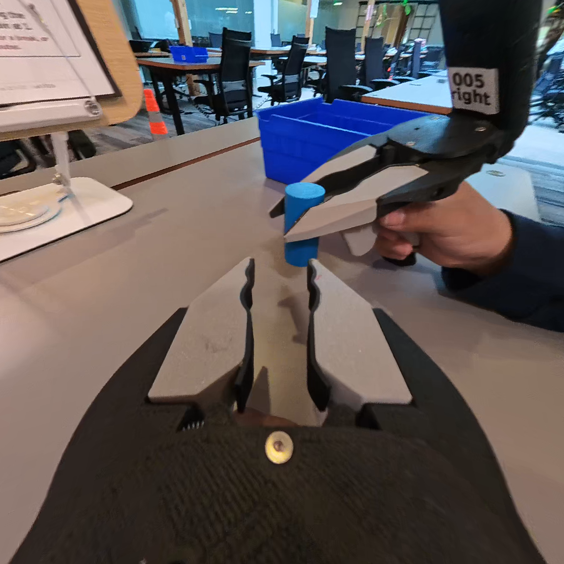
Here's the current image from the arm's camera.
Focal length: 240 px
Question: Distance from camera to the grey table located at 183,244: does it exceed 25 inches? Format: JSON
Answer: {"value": false}

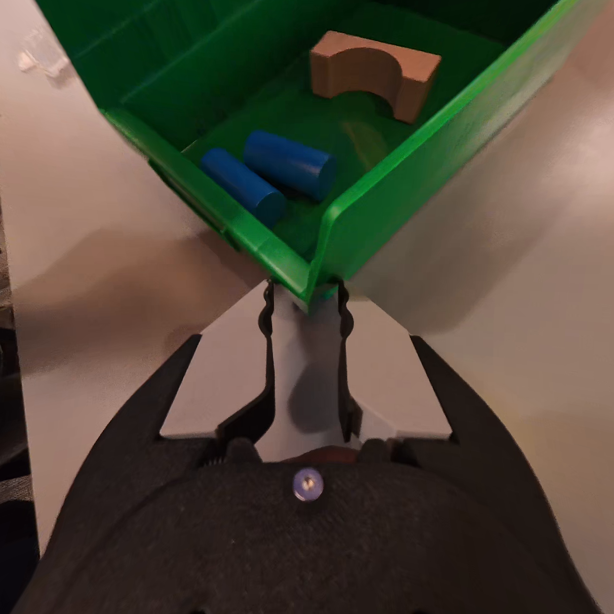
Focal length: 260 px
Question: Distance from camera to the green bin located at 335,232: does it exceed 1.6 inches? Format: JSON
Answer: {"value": true}

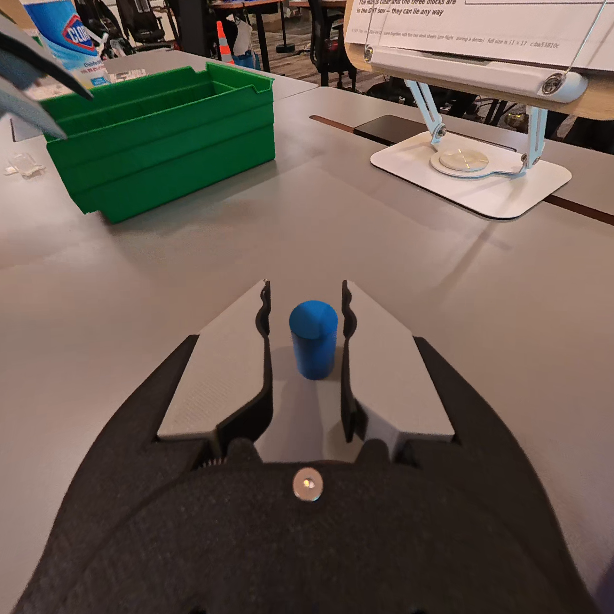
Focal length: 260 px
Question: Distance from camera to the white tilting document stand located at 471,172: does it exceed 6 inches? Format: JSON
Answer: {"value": true}

